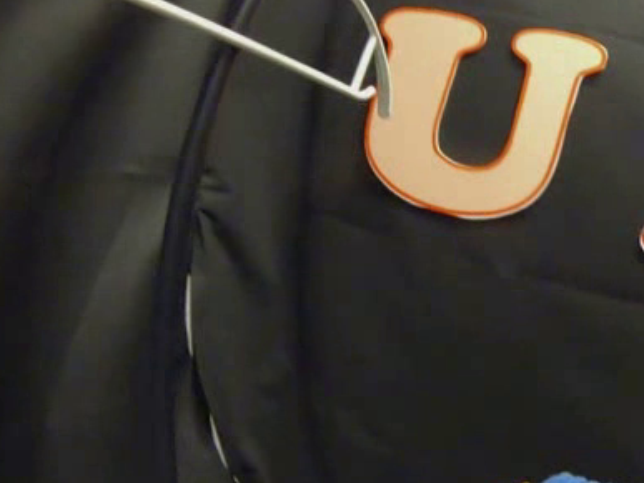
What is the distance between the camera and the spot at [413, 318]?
The distance between the lens and the spot at [413, 318] is 74.1 cm.

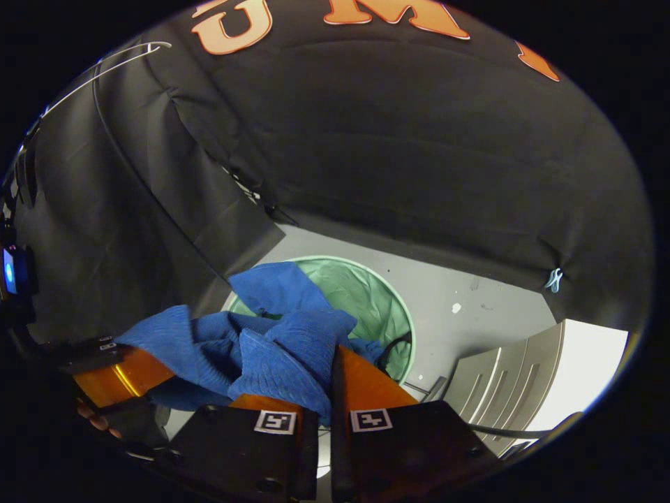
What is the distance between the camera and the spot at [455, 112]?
The distance between the lens and the spot at [455, 112] is 46.7 cm.

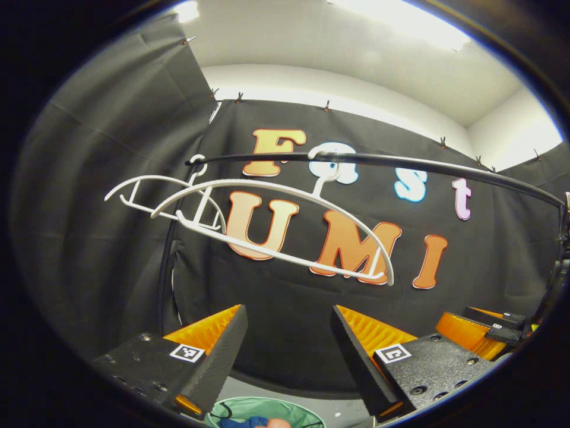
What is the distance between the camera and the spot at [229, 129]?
The distance between the lens and the spot at [229, 129] is 100.1 cm.

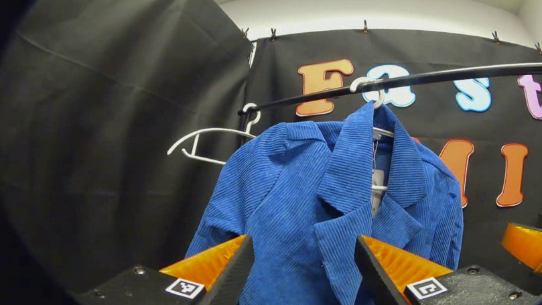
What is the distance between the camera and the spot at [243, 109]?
The distance between the lens and the spot at [243, 109] is 57.7 cm.

